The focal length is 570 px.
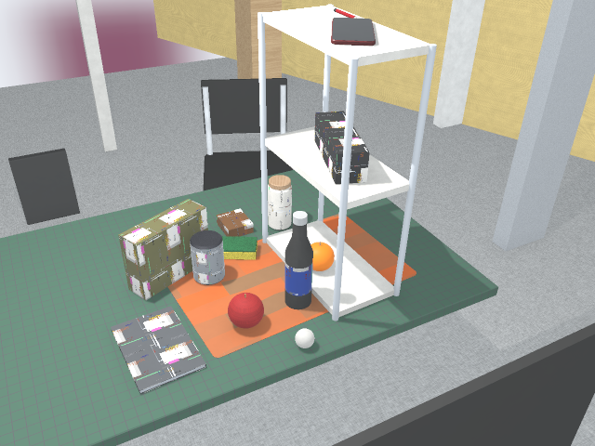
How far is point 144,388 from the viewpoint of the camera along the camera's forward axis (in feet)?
3.480

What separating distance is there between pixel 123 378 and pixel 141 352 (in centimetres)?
6.3

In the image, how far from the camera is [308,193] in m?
1.687

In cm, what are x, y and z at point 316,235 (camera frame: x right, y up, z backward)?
(5.0, -3.3, -147.7)

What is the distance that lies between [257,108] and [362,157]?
182.3cm

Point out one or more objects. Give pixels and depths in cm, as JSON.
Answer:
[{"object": "phone", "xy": [352, 32], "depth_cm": 102.4}, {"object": "box", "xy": [334, 144], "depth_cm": 113.3}, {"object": "can", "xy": [207, 257], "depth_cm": 127.9}, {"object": "sponge", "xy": [240, 247], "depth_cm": 140.2}]

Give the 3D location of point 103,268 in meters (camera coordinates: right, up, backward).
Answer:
(-0.468, -0.109, -1.376)

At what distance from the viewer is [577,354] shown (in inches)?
40.66

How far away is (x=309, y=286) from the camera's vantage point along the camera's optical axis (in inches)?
48.78

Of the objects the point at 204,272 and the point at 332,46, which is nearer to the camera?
the point at 332,46

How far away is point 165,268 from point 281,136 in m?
0.405

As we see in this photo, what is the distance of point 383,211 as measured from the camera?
1.612 meters

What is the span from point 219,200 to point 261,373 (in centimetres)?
66.8

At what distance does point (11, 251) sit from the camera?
1426 mm

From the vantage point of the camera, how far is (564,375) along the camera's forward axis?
1.054 meters

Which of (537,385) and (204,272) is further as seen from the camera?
(204,272)

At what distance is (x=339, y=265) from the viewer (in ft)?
3.771

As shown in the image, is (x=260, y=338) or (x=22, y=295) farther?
(x=22, y=295)
